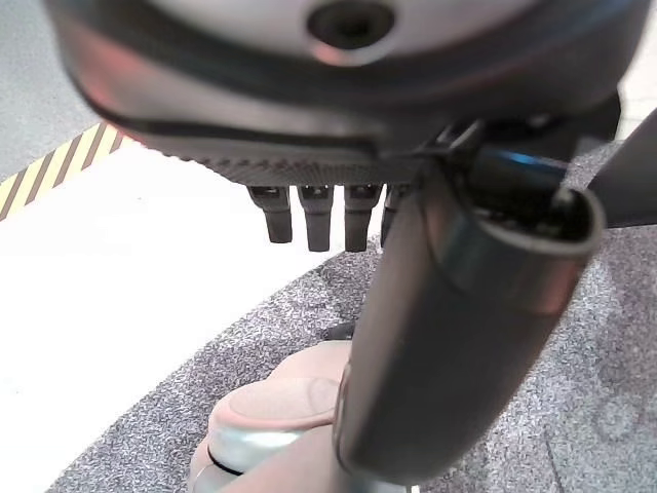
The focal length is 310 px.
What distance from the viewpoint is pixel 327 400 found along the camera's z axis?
0.160 m

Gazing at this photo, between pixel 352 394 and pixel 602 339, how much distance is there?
0.526m

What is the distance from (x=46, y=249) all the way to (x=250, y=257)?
344mm

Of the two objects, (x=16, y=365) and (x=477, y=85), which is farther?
(x=16, y=365)

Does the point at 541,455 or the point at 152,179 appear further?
the point at 152,179

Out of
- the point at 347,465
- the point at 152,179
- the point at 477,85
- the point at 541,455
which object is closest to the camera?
the point at 477,85

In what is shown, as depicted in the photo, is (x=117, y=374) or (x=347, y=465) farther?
(x=117, y=374)

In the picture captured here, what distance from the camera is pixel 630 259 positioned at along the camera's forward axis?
47.3 centimetres

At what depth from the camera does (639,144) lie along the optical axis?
37.6cm

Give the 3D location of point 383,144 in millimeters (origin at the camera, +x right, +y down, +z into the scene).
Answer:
(8, -23, 61)

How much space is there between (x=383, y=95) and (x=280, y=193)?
8.6 centimetres

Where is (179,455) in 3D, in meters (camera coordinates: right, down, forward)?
(-0.229, 0.270, 0.428)

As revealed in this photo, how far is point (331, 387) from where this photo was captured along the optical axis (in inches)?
6.87

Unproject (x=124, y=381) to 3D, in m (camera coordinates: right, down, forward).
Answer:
(-0.321, 0.178, 0.452)

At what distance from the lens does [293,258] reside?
0.492 m

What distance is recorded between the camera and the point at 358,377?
7.1 centimetres

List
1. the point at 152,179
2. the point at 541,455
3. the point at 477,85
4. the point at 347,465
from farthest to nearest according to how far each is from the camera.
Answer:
the point at 152,179
the point at 541,455
the point at 347,465
the point at 477,85

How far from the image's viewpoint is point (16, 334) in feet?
1.550

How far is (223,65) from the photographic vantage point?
0.050 meters

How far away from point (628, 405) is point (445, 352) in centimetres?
55.1

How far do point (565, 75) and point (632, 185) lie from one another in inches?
18.53

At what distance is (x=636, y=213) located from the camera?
0.391 m

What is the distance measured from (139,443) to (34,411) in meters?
0.171
